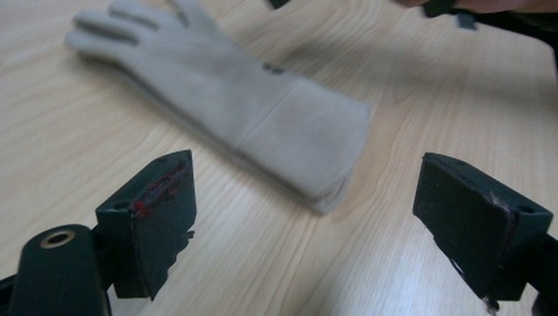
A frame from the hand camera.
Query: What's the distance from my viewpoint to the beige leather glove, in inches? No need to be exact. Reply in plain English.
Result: Estimated at 7 inches.
